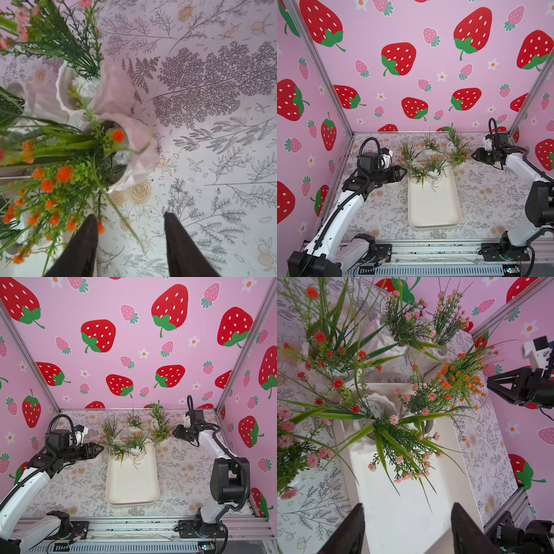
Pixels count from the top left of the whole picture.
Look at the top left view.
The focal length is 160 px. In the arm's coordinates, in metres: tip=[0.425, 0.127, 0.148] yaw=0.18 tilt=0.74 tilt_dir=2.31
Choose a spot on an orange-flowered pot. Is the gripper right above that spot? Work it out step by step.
Orange-flowered pot: at (136, 153)
Going straight down, the gripper lands at: (173, 188)
Gap right in the picture ≈ -0.020 m
Gap up in the picture ≈ 0.043 m
Picture right, in the arm's axes = (cos(yaw), sin(yaw)) = (cos(0.18), sin(0.18)) = (0.984, 0.179)
Picture up, in the arm's axes = (-sin(yaw), cos(yaw)) = (-0.179, 0.984)
Move = gap right · picture right + gap up · picture up = -0.020 · (0.984, 0.179) + 0.043 · (-0.179, 0.984) = (-0.027, 0.039) m
Goal = tip + move = (0.425, 0.127) + (-0.027, 0.039) = (0.398, 0.166) m
Length of the move = √((-0.027)² + 0.039²) = 0.047 m
Lined up (within 0.02 m)? 0.047 ≥ 0.02, so no
